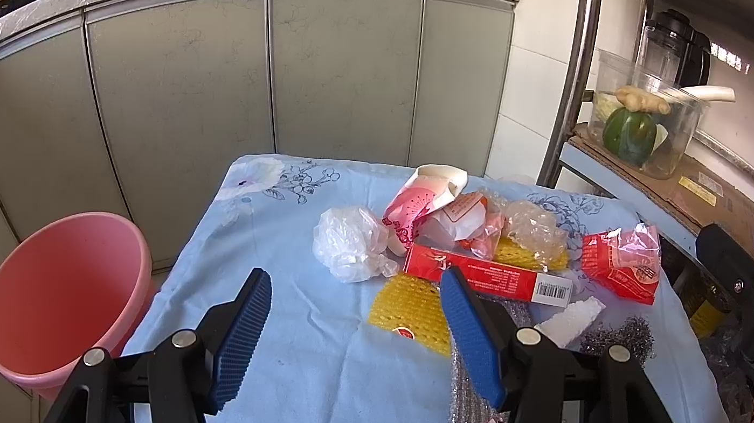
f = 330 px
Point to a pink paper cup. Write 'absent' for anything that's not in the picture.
<414, 201>
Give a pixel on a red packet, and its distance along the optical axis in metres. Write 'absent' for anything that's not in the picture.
<621, 260>, 0.253 meters
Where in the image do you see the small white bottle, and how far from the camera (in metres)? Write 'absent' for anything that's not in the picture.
absent
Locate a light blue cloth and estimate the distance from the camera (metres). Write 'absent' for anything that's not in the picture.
<305, 388>, 0.187 meters
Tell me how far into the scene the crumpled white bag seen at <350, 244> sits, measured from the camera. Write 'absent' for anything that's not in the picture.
0.246 meters
